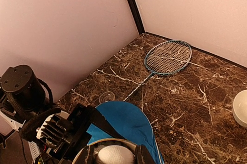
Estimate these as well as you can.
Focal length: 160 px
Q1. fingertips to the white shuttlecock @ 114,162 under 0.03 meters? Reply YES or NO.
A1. YES

